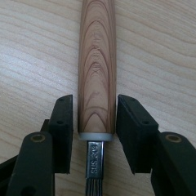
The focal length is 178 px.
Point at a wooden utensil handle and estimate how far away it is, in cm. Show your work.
Location: (96, 61)
Opposite edges: (79, 70), (115, 70)
Span in pixels = 115 - 79 = 36 px
Physical span ≈ 1.9 cm
Distance from the camera = focal length · physical span / span in pixels = 178 · 1.9 / 36 = 9.4 cm
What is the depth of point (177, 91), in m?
0.120
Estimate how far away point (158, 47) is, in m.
0.125
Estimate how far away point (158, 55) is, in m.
0.124
